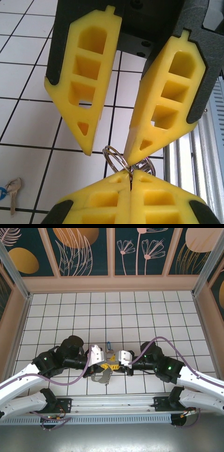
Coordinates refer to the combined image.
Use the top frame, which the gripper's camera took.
- the slotted aluminium rail at (x=220, y=154) lateral position vs fingertips (cm; positive means right): 16.8
- TCP approach offset of the slotted aluminium rail at (x=220, y=154) (cm): 19.5
